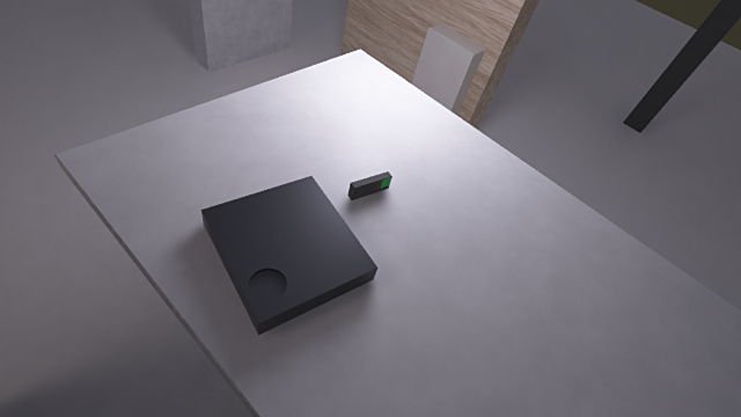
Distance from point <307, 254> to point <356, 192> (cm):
16.5 centimeters
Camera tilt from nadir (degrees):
42 deg
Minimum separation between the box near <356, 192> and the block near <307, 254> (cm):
5.3 centimeters
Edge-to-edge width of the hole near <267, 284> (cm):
5.0 centimeters
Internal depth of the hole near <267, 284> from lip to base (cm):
0.6 centimeters
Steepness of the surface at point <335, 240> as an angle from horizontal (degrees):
0 deg
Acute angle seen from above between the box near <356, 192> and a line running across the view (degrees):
32 deg
